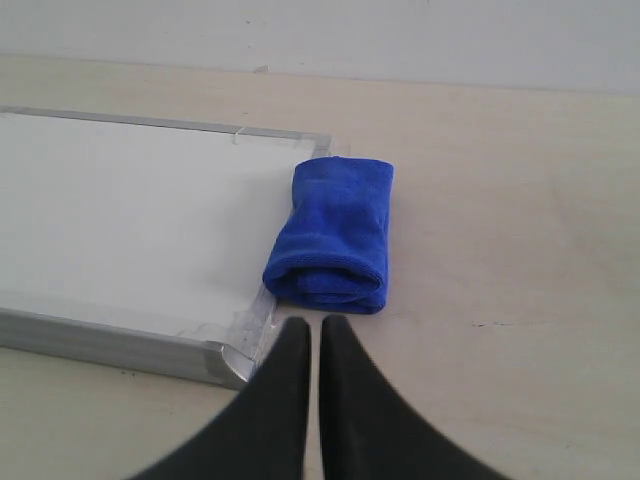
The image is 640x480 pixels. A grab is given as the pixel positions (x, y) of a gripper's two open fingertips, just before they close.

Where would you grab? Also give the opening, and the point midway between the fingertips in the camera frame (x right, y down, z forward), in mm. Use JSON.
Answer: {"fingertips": [[283, 217], [395, 229]], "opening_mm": 90, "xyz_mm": [15, 4, 390]}

